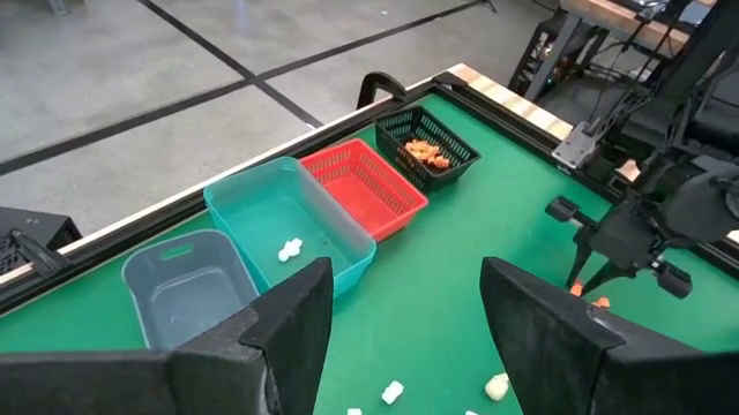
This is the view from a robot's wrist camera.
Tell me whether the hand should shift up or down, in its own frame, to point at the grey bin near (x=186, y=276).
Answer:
down
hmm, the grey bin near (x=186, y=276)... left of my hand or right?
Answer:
left
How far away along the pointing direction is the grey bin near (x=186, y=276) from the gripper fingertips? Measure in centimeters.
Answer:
27.1 cm
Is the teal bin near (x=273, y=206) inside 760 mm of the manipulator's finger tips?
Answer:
yes
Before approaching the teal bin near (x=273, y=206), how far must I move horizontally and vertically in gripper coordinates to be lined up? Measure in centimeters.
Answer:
14.8 cm left; 11.3 cm down
